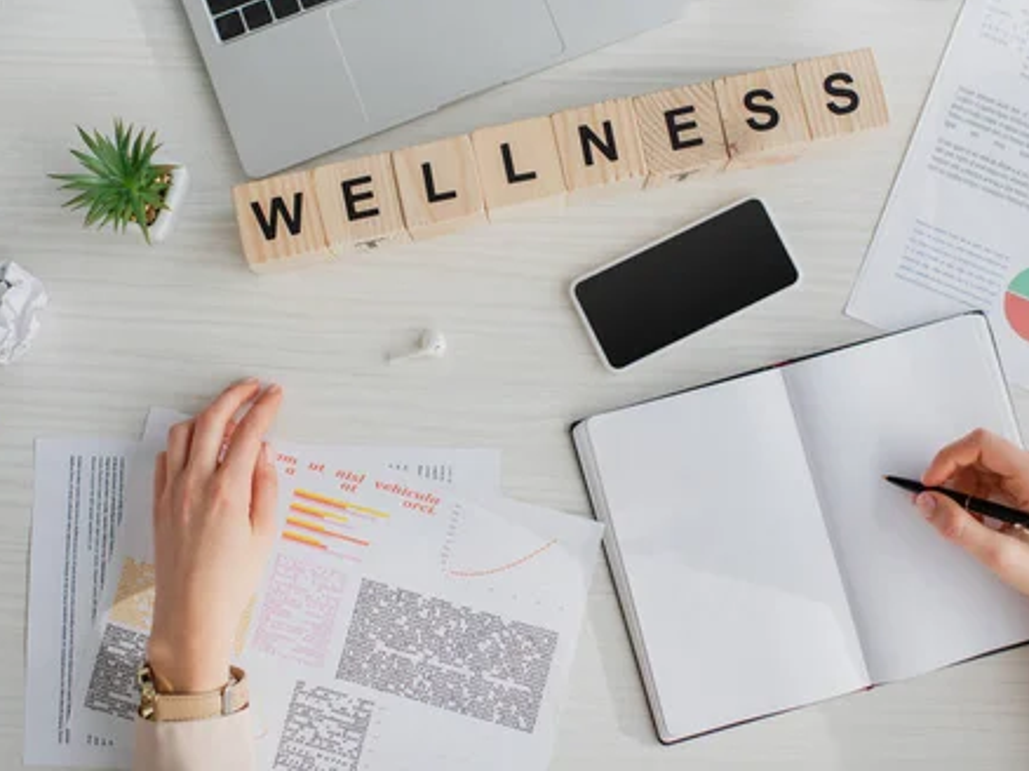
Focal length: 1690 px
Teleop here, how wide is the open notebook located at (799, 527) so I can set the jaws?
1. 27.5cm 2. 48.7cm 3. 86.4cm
1. 27.5cm
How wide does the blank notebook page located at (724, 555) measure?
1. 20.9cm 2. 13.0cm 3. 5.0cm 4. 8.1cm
2. 13.0cm
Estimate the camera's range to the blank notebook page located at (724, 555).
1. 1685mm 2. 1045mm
2. 1045mm
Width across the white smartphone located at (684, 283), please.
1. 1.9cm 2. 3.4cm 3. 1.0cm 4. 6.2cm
4. 6.2cm
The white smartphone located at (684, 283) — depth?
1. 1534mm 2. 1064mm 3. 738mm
2. 1064mm
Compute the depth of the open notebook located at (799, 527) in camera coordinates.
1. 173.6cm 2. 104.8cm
2. 104.8cm
